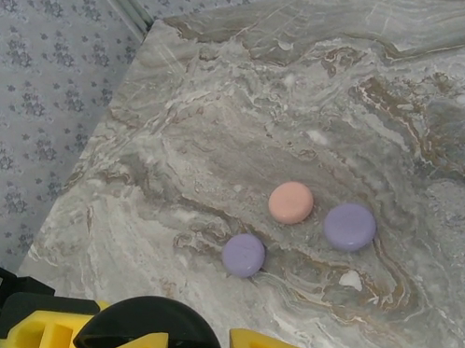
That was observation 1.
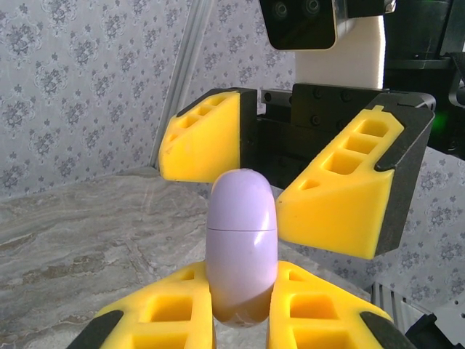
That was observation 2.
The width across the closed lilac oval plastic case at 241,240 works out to 19 millimeters.
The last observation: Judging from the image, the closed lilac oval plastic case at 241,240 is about 43 millimeters long.
